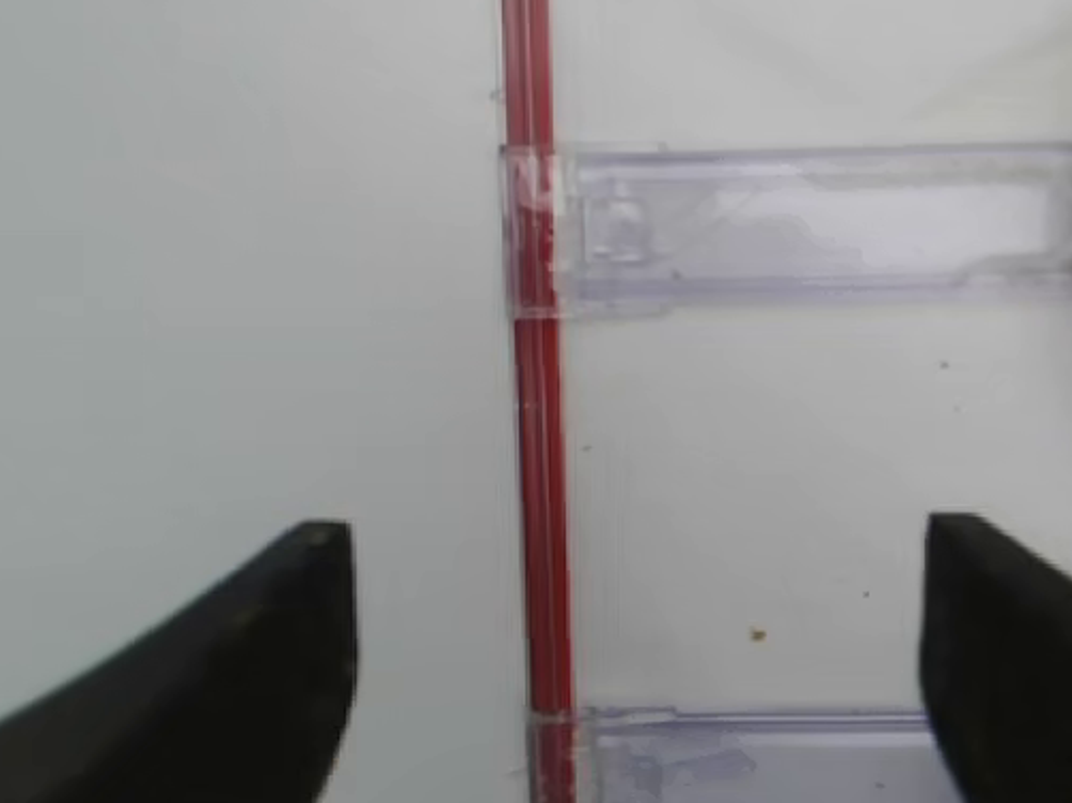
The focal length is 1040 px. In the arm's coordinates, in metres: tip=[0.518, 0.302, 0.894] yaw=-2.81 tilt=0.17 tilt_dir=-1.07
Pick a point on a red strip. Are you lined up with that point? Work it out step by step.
Red strip: at (528, 379)
Spot straight below the gripper: (646, 357)
Gap right in the picture ≈ -0.028 m
Gap up in the picture ≈ -0.006 m
Picture right, in the arm's axes = (cos(yaw), sin(yaw)) = (cos(-2.81), sin(-2.81)) = (-0.946, -0.326)
Picture up, in the arm's axes = (-sin(yaw), cos(yaw)) = (0.326, -0.946)
Move = gap right × picture right + gap up × picture up = -0.028 × (-0.946, -0.326) + (-0.006) × (0.326, -0.946) = (0.025, 0.015) m
Goal = tip + move = (0.518, 0.302) + (0.025, 0.015) = (0.543, 0.317) m
Distance to move = √(0.025² + 0.015²) = 0.029 m
Lined up (within 0.02 m)? 0.029 ≥ 0.02, so no
